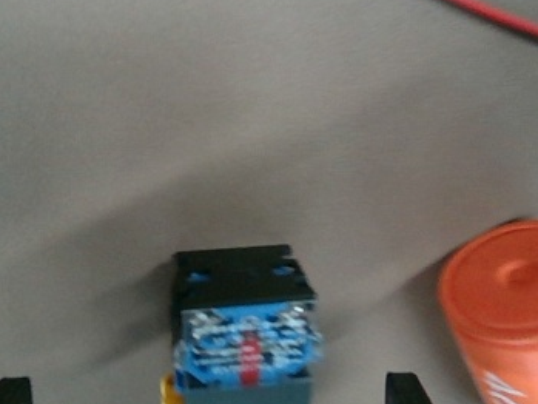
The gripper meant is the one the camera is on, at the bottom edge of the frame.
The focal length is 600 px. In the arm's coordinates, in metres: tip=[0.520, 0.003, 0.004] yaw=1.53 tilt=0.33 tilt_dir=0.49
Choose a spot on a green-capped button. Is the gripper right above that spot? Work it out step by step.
Green-capped button: pixel (242, 381)
Where the gripper would land: (212, 388)
Gap right in the image ≈ 0.006 m
Gap up in the image ≈ 0.013 m
Image right, in the arm's axes = (cos(yaw), sin(yaw)) = (cos(1.53), sin(1.53)) = (0.041, 0.999)
Image up, in the arm's axes = (-sin(yaw), cos(yaw)) = (-0.999, 0.041)
Move = gap right · image right + gap up · image up = 0.006 · (0.041, 0.999) + 0.013 · (-0.999, 0.041) = (-0.013, 0.007) m
Goal = tip + move = (0.520, 0.003) + (-0.013, 0.007) = (0.507, 0.010) m
Distance to move = √((-0.013)² + 0.007²) = 0.015 m
Lined up (within 0.02 m)? 0.015 < 0.02, so yes
